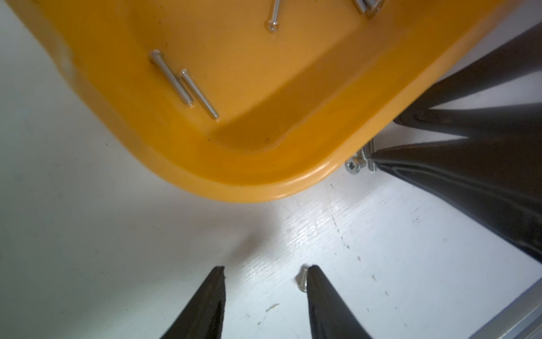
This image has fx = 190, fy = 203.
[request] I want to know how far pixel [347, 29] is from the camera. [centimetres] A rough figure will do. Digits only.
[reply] 13
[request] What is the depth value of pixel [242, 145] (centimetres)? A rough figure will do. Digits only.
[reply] 12
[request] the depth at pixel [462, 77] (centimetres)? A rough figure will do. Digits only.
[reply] 10
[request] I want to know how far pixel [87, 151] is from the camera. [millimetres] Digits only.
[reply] 117
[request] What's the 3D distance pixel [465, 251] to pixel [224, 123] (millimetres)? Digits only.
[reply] 207
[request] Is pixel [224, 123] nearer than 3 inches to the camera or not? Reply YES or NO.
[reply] NO
